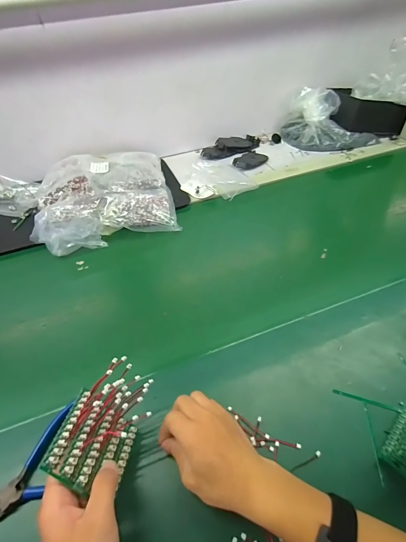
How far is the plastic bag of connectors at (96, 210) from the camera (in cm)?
69.0
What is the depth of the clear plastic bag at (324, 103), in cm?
88.3
